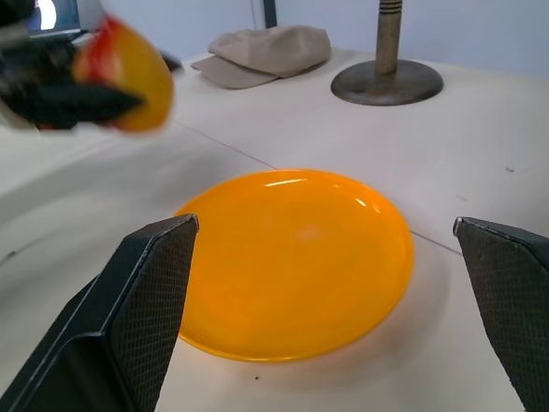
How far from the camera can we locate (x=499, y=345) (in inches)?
3.17

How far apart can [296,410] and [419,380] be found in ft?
0.236

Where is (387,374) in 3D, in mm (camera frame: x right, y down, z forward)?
(66, 98, 213)

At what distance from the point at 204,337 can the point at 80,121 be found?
0.565ft

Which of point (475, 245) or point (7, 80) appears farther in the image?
point (7, 80)

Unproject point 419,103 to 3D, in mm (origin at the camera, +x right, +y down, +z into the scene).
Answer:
(195, -138, 496)

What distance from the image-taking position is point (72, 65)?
27.2 cm

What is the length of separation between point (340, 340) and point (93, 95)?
8.86 inches

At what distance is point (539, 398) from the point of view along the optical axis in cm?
6.8

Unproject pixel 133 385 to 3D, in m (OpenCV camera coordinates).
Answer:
(-0.024, 0.031, 0.063)

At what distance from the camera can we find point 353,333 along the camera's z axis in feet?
0.717

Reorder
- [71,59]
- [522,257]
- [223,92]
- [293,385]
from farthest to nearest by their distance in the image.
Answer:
[223,92]
[71,59]
[293,385]
[522,257]

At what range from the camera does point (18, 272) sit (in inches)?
12.62

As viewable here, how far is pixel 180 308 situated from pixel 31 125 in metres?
0.250

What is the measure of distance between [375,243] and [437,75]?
35.9 cm

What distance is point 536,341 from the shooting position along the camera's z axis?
69 millimetres

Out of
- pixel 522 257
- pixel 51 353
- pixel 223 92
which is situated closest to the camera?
pixel 51 353

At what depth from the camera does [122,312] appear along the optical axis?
6.0 cm

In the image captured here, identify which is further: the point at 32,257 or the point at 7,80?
the point at 32,257

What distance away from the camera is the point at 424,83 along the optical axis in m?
0.506

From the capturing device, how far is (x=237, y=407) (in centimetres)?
20.7

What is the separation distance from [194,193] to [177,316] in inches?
12.48

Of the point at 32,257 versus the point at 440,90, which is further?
the point at 440,90
